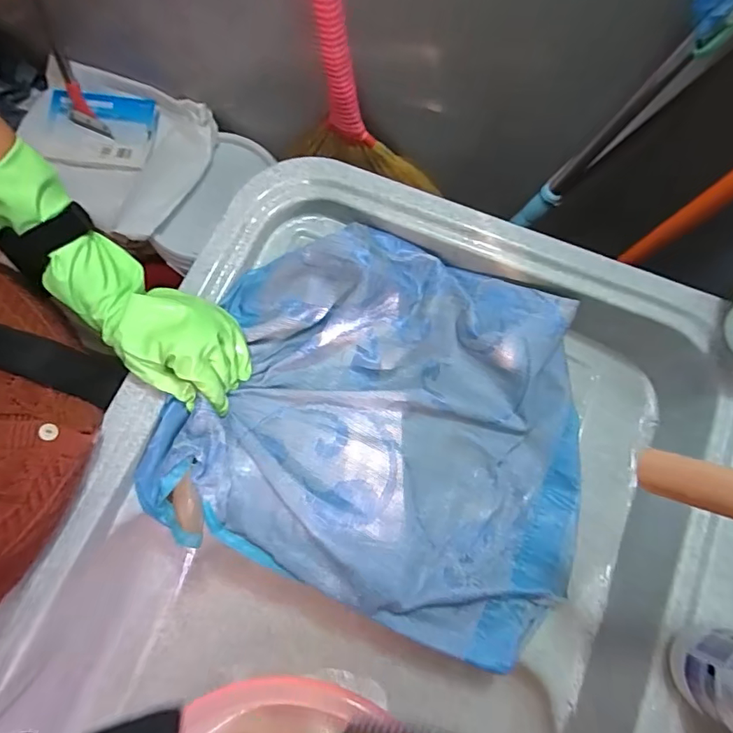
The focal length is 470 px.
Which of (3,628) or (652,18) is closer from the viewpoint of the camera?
(3,628)

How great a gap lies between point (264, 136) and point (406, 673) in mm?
1009

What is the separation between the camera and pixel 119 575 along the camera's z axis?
0.520m

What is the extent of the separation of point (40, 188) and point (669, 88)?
56.3cm

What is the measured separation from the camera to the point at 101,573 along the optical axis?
0.512 metres

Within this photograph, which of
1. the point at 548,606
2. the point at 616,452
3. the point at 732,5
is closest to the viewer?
the point at 732,5

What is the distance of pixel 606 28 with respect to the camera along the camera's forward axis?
0.564 metres

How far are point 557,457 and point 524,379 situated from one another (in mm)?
90

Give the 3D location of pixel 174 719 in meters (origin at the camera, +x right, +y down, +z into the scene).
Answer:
(-0.136, 0.250, 0.336)

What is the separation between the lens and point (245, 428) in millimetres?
446

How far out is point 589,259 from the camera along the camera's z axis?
0.447 m

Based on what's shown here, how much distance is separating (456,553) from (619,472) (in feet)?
0.641

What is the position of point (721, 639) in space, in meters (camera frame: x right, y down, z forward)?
(0.242, 0.186, 0.323)

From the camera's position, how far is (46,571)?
38.5 centimetres

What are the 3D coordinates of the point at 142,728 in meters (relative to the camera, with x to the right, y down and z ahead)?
(-0.155, 0.250, 0.327)

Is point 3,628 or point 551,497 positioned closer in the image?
point 3,628

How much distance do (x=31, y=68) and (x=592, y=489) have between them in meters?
1.423

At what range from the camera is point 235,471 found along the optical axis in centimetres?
44.5

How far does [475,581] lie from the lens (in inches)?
17.24

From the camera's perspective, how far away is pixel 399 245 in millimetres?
485

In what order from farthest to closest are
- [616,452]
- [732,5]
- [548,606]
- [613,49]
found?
[613,49] > [616,452] > [548,606] > [732,5]

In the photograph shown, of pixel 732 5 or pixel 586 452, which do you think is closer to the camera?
pixel 732 5

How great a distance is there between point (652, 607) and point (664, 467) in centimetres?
28.5
